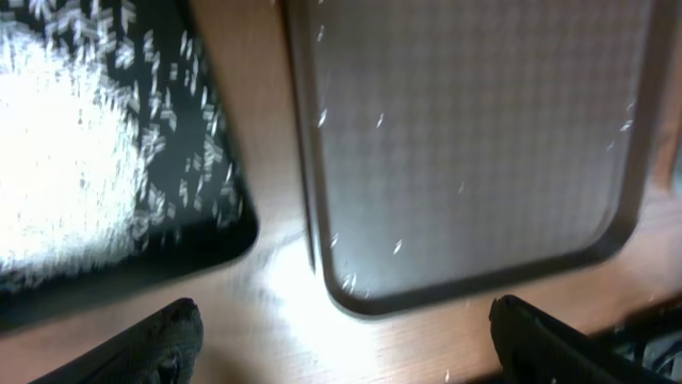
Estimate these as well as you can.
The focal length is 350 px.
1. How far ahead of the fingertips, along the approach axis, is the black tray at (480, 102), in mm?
190 millimetres
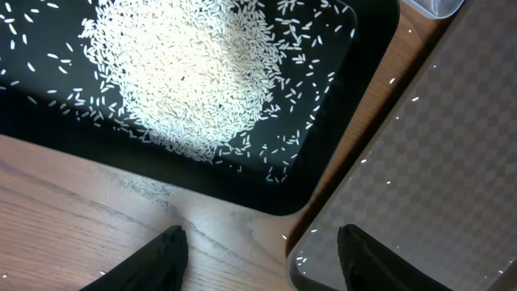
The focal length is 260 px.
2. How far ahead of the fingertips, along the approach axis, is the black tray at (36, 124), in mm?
112 millimetres
